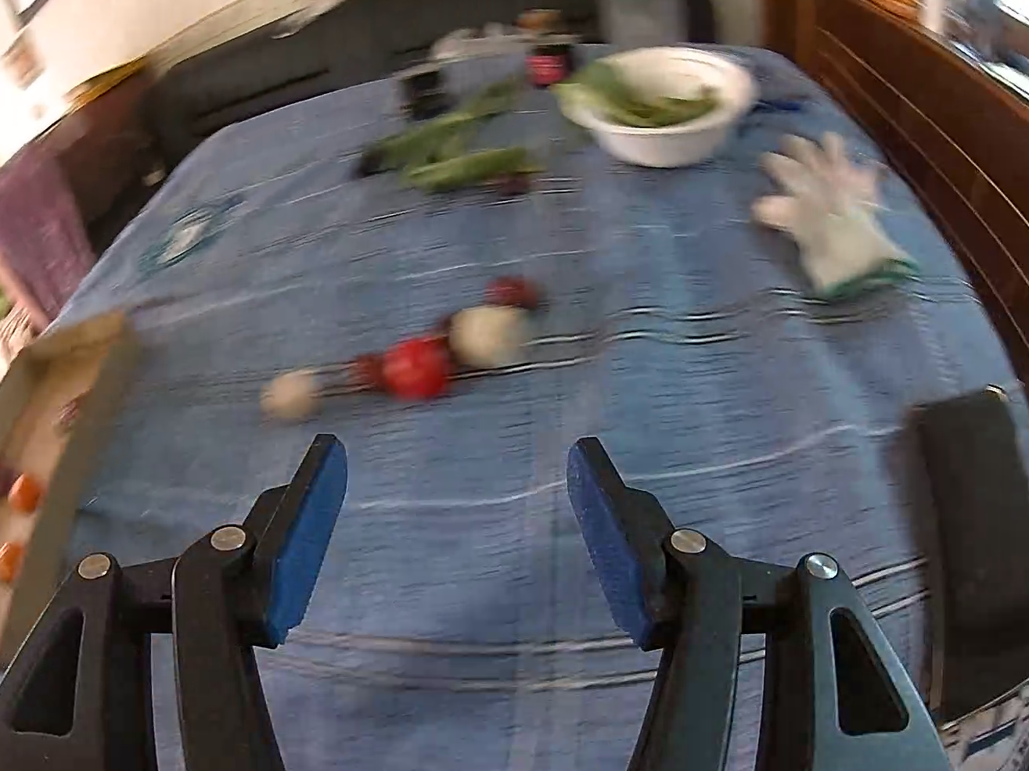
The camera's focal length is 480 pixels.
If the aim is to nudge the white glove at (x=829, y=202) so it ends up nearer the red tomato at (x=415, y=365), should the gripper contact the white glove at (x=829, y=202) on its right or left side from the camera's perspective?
right
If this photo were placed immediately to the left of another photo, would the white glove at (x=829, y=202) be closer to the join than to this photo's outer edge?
yes
